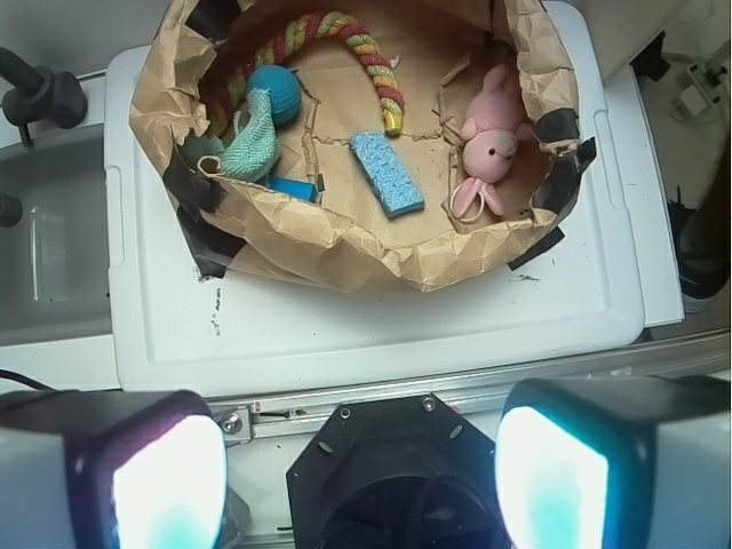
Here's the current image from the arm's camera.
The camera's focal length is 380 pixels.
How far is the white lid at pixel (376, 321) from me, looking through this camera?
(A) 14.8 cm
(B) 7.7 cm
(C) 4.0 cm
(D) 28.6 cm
D
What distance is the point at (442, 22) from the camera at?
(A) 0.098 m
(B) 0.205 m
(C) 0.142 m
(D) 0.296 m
D
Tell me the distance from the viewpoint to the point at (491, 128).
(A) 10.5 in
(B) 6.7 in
A
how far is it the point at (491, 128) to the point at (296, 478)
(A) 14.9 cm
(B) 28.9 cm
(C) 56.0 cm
B
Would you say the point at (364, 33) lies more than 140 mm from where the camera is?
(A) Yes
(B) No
A
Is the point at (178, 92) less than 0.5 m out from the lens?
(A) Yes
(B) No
A
